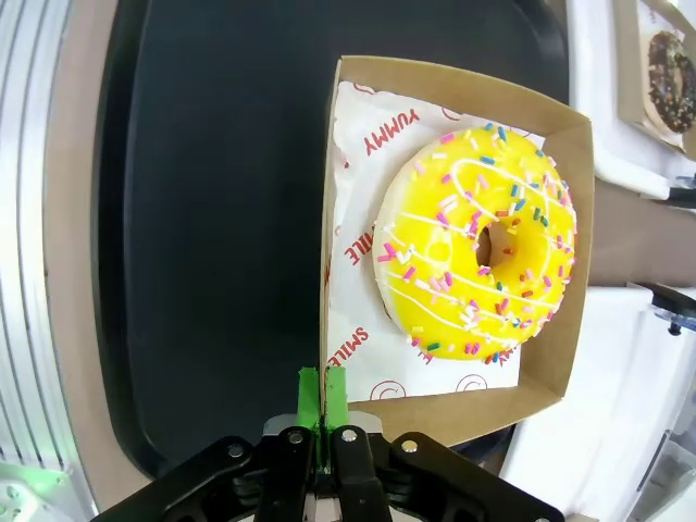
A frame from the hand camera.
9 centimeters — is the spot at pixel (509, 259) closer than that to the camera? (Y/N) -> N.
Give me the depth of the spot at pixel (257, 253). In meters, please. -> 0.197
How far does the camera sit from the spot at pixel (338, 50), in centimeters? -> 18.5
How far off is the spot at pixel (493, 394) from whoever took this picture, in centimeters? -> 16.8
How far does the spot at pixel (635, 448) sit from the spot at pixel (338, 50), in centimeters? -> 50.6
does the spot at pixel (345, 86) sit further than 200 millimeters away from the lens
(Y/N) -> N.
